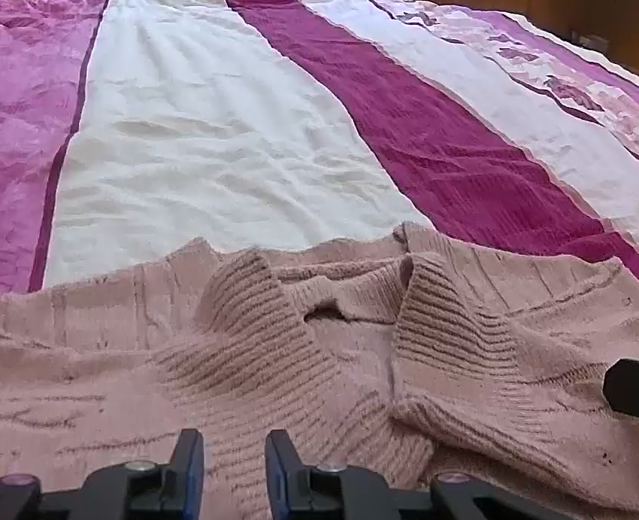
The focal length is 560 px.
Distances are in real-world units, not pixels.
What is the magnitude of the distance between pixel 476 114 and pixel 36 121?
0.511m

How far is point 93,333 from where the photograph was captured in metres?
0.283

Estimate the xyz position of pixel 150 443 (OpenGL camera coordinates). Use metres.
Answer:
(-0.062, -0.068, -0.194)

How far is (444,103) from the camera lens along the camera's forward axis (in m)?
0.695

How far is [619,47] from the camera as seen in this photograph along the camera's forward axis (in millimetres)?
2137

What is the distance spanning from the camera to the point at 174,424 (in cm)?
20.6

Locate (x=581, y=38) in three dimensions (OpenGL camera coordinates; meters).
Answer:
(1.245, 1.035, -2.260)

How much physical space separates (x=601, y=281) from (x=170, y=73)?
546 millimetres

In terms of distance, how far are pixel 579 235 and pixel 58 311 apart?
421 mm

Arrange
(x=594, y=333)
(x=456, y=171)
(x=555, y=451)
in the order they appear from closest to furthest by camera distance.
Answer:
(x=555, y=451) → (x=594, y=333) → (x=456, y=171)

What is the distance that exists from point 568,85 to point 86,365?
0.940m

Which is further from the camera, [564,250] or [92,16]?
[92,16]

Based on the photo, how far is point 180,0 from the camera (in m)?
1.156

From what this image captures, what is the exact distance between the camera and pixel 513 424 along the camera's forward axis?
0.223m

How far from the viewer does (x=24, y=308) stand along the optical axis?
28.3cm

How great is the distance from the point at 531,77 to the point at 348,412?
33.39 inches

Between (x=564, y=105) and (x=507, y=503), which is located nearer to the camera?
(x=507, y=503)

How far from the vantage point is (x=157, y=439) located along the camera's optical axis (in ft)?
0.641

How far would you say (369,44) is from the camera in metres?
0.919

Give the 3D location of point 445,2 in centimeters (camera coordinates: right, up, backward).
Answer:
(62.2, 120.5, -239.7)

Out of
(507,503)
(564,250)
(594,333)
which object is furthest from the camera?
(564,250)

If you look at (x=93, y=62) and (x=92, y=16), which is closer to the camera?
(x=93, y=62)

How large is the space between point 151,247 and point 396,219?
7.50 inches
